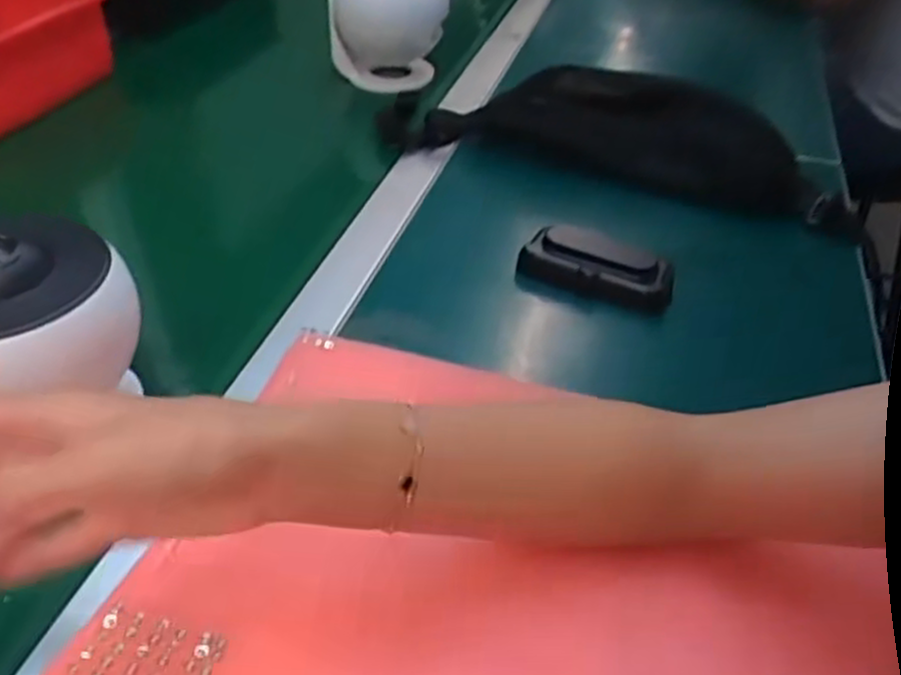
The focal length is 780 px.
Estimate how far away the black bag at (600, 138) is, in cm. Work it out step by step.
Edges: (375, 123), (858, 220)
True span ≈ 41.8 cm
Apparent span = sqrt((858 - 375)^2 + (220 - 123)^2) = 493 px
Depth = focal length * true span / apparent span = 780 * 41.8 / 493 = 66.1 cm
